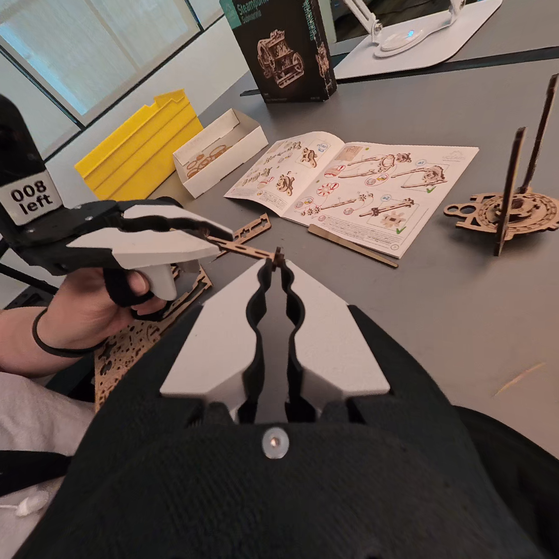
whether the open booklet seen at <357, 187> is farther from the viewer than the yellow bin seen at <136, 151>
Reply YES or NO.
NO
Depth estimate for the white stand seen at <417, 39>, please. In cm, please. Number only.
37.5
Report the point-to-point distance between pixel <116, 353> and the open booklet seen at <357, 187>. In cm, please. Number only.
35.2
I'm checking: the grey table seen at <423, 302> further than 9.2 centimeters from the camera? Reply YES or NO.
YES
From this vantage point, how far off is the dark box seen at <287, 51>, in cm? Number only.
38.8
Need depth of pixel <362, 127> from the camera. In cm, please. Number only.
32.6
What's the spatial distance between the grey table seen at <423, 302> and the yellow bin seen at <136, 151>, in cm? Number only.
58.6
